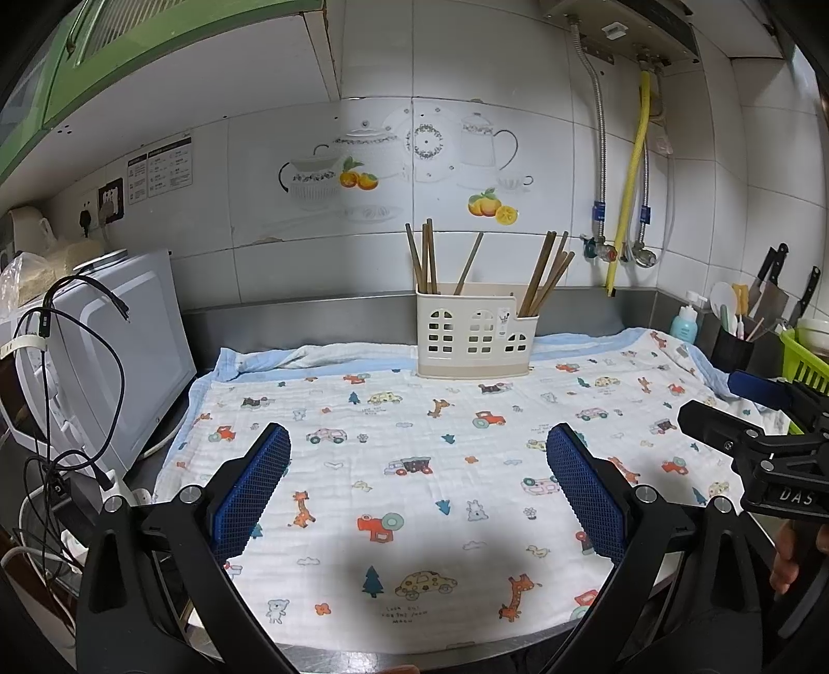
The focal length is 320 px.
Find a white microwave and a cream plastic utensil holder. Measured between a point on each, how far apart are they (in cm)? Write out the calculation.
White microwave: pixel (151, 347), depth ≈ 35.4 cm
Cream plastic utensil holder: pixel (470, 335), depth ≈ 48.9 cm
Difference in the image plane ≈ 48.1 cm
Depth difference = 48.9 − 35.4 = 13.5 cm
Total distance = √(difference in the image plane² + depth difference²) = √(48.1² + 13.5²) = 50.0 cm
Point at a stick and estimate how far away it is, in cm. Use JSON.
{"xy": [551, 235], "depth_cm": 40.0}
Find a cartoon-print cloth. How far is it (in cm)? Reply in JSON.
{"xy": [418, 522], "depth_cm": 27.5}
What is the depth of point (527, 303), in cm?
46.7
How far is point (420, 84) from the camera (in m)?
0.432
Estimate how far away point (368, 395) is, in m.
0.473
